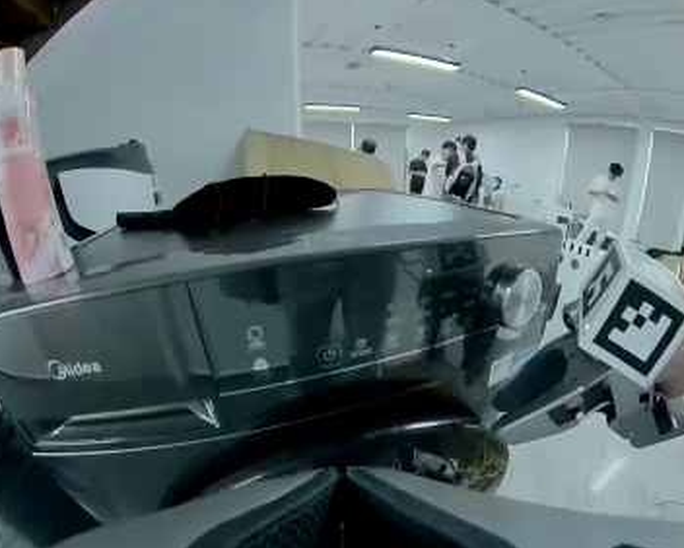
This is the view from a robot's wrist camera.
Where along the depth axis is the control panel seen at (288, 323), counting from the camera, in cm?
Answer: 19.7 cm
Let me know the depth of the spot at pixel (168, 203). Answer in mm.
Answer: 1306 mm
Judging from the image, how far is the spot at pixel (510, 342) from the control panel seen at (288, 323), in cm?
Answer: 25.9 cm
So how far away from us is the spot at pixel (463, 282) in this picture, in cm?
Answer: 24.9 cm
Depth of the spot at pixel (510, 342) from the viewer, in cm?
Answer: 30.7 cm
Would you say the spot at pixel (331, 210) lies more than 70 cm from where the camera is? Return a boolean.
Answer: False
